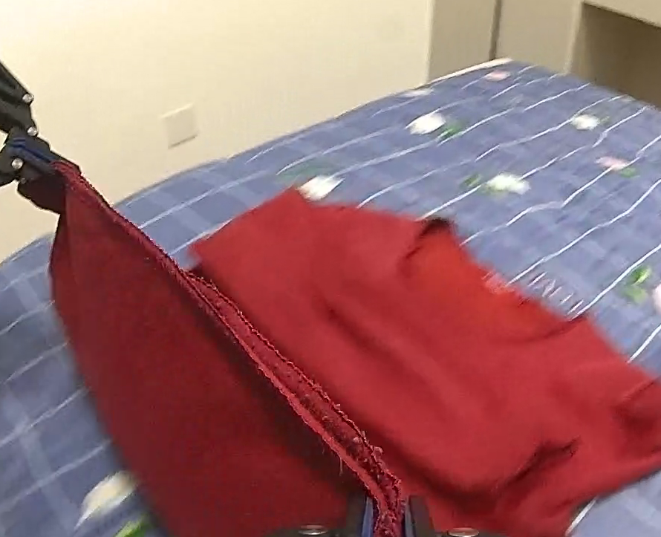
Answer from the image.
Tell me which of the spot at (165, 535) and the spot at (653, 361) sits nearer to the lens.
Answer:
The spot at (165, 535) is nearer the lens.
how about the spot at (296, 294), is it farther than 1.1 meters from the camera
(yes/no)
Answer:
No.
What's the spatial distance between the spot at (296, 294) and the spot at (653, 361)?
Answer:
Estimated: 0.320 meters.
